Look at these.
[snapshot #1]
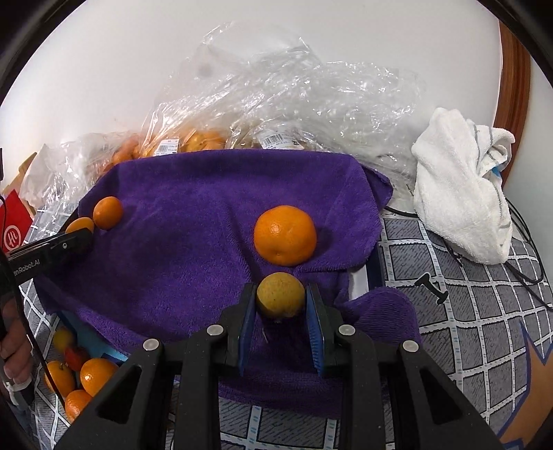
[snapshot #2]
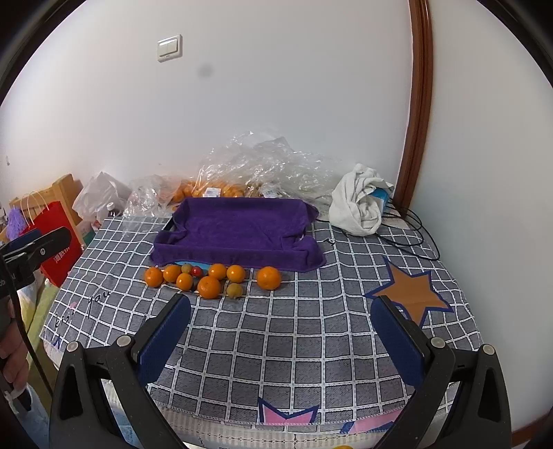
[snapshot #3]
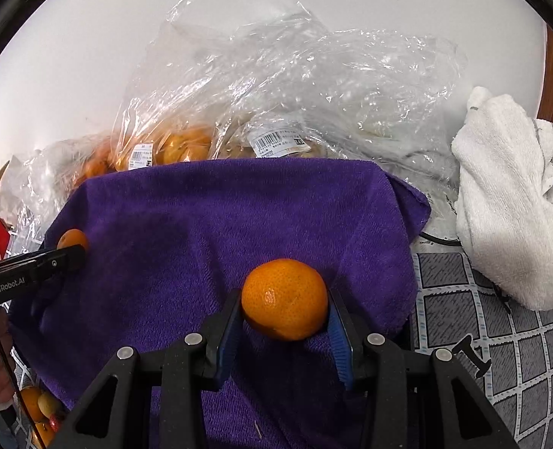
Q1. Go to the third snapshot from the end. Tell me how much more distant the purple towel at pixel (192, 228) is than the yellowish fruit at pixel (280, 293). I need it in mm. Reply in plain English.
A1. Relative to the yellowish fruit at pixel (280, 293), the purple towel at pixel (192, 228) is further back by 79 millimetres.

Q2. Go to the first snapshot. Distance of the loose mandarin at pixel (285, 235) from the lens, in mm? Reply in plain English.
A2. The distance between the lens and the loose mandarin at pixel (285, 235) is 130 millimetres.

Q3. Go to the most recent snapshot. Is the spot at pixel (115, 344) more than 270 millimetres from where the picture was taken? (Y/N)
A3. N

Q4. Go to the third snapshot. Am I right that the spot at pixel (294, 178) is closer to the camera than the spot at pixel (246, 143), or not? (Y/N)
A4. Y

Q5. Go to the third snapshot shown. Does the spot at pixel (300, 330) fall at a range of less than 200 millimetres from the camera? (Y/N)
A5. Y

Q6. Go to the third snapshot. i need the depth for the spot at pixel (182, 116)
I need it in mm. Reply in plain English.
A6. The z-distance from the camera to the spot at pixel (182, 116) is 264 millimetres.

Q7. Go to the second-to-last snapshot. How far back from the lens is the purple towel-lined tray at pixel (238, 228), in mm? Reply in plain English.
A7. The purple towel-lined tray at pixel (238, 228) has a depth from the camera of 505 millimetres.

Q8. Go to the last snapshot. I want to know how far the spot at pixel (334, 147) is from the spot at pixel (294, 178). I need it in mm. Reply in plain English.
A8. The actual distance between the spot at pixel (334, 147) and the spot at pixel (294, 178) is close to 52 millimetres.

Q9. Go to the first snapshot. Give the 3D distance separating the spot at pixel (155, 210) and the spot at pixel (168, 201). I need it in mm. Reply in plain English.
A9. The distance separating the spot at pixel (155, 210) and the spot at pixel (168, 201) is roughly 18 millimetres.

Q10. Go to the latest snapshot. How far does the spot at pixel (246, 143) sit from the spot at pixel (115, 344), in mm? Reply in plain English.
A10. The estimated distance from the spot at pixel (246, 143) to the spot at pixel (115, 344) is 200 millimetres.

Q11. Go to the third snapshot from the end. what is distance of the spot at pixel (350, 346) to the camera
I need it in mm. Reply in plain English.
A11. Looking through the camera, the spot at pixel (350, 346) is about 66 millimetres away.

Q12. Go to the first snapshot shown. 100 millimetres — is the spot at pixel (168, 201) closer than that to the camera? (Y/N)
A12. N

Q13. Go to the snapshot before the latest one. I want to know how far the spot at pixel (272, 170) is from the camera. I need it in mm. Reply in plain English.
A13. The scene depth at the spot at pixel (272, 170) is 613 millimetres.

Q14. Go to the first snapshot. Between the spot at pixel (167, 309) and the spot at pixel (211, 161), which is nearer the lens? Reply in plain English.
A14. Comparing the spot at pixel (211, 161) with the spot at pixel (167, 309), the nearer to the camera is the spot at pixel (167, 309).

